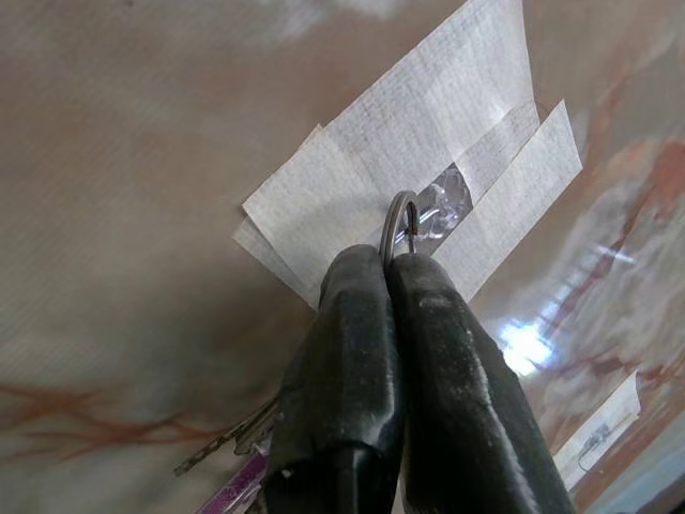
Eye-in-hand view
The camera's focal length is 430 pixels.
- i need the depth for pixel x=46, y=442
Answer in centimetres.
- 10 centimetres
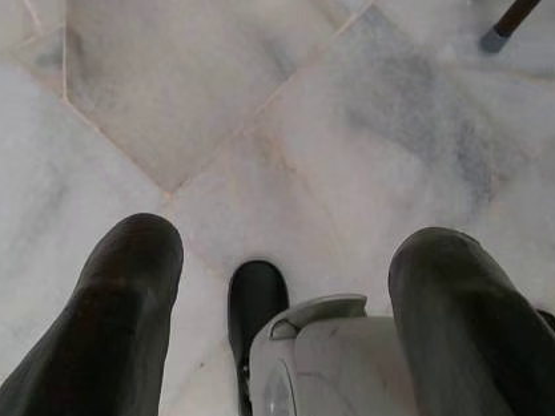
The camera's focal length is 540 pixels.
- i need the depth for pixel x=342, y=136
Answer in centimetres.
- 66 centimetres
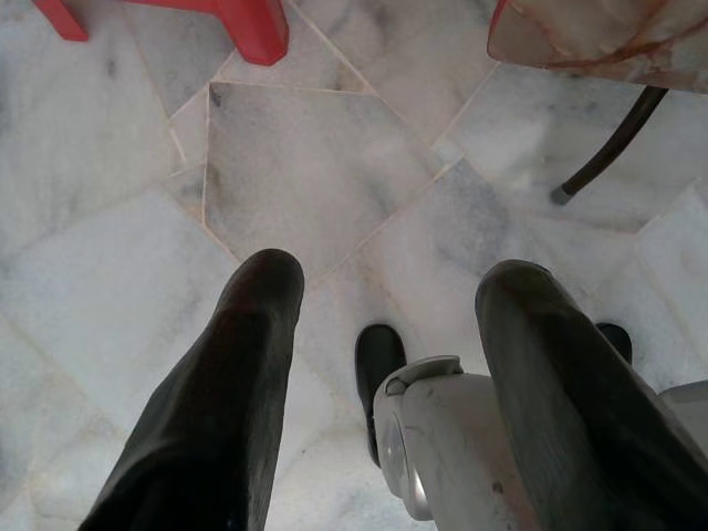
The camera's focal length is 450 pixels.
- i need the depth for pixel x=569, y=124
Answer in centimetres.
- 66 centimetres
